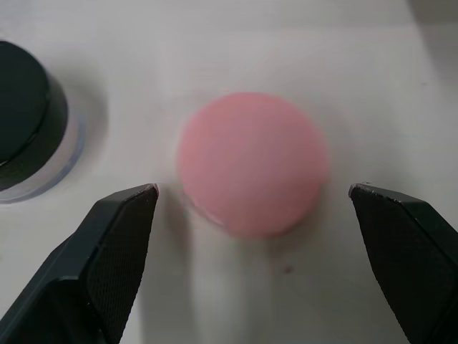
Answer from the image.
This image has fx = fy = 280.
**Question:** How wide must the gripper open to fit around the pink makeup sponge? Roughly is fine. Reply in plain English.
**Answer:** Maybe 51 millimetres.

